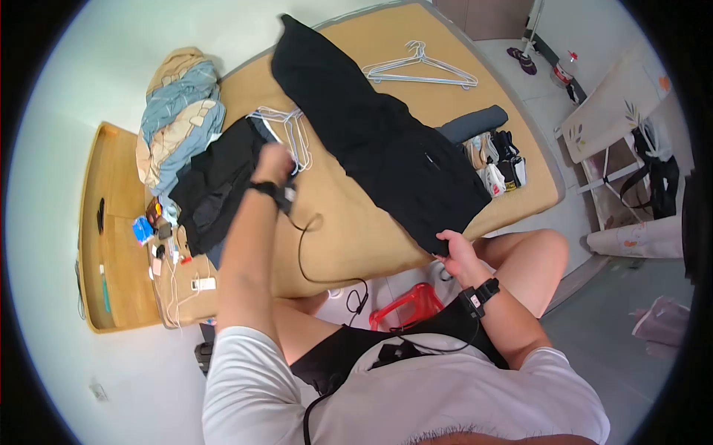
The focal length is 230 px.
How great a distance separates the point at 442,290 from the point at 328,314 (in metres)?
0.601

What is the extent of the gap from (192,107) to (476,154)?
3.745 feet

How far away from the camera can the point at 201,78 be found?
710 millimetres

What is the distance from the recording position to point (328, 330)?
1.871 feet

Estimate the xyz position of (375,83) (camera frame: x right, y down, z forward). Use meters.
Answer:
(0.076, -0.504, 0.682)

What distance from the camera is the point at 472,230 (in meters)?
0.568

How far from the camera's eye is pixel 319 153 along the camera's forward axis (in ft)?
2.304

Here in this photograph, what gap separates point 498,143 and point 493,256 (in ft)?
1.125

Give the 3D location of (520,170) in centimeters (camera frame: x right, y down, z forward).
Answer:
(49.0, -16.6, 52.3)

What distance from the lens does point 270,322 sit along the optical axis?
31.7 cm

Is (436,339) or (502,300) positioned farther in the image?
(436,339)

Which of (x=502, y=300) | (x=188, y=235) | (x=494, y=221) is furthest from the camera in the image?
(x=188, y=235)

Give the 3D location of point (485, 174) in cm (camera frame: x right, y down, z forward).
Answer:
(35.9, -14.2, 53.6)

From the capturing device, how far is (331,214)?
67.6 cm

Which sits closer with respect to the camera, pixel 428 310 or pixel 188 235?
pixel 428 310

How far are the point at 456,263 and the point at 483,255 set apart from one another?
0.934ft

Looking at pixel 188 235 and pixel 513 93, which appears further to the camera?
pixel 188 235

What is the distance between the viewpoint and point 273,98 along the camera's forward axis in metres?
0.818

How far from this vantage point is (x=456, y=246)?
1.531 ft

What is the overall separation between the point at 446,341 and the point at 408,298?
0.465 meters

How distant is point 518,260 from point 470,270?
0.168 metres

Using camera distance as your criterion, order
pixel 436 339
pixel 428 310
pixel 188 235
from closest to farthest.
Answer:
1. pixel 436 339
2. pixel 428 310
3. pixel 188 235

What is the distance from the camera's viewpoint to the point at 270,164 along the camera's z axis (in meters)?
0.472
